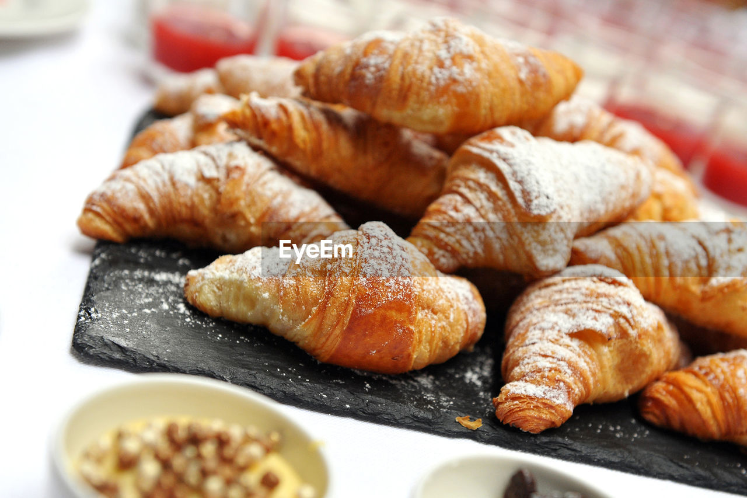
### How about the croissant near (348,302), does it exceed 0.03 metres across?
yes

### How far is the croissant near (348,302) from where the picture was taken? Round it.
Around 0.38 metres.

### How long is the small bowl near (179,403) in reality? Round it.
It's about 0.08 metres long.

